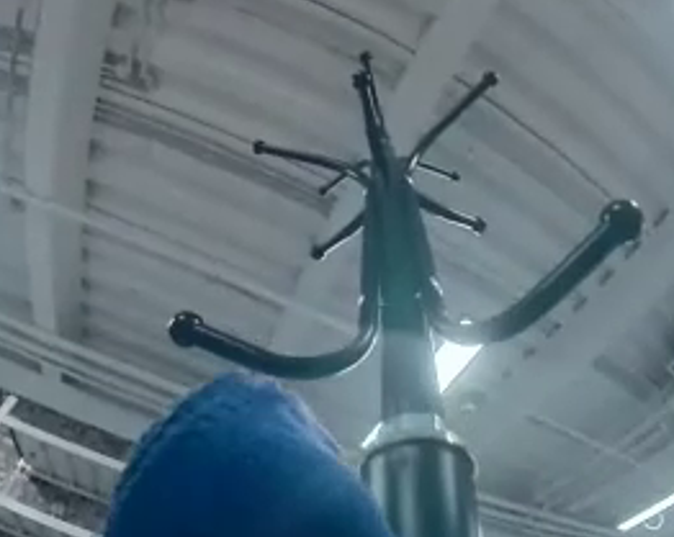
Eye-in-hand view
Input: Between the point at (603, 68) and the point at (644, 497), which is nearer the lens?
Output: The point at (603, 68)
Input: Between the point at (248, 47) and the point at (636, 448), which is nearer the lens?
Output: The point at (248, 47)
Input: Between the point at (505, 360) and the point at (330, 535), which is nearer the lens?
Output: The point at (330, 535)
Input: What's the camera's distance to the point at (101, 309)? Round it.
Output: 9 feet
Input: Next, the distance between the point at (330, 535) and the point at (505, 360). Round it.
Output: 9 feet
